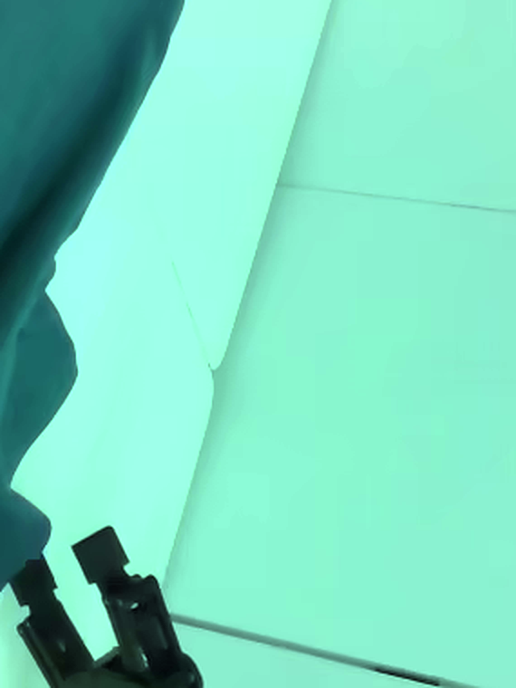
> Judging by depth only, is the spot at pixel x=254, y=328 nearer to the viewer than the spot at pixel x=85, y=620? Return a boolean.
False
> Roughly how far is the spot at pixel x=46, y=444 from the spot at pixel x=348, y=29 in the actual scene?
Approx. 626mm
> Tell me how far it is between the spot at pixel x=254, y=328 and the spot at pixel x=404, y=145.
Approx. 221mm
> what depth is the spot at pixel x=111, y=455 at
Approx. 665mm
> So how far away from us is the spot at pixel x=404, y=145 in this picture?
Approx. 980mm
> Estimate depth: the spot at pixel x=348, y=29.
Approx. 1045mm
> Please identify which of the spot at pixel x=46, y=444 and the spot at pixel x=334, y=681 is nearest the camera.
The spot at pixel x=46, y=444
